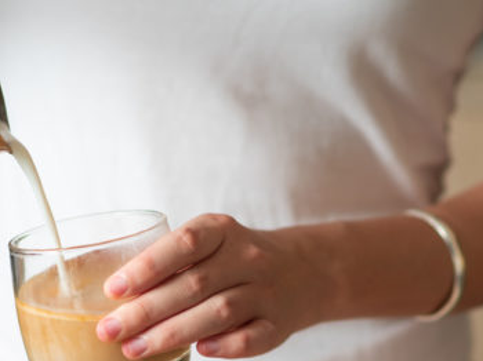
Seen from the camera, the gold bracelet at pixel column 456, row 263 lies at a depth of 114.1 cm.
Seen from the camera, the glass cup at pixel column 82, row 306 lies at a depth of 99.3 cm.
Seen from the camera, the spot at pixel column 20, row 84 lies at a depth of 120.3 cm.
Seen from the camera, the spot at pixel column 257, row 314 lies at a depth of 103.0 cm.
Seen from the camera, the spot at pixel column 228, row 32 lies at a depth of 117.4 cm.
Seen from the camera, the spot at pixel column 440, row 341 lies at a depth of 122.3 cm.
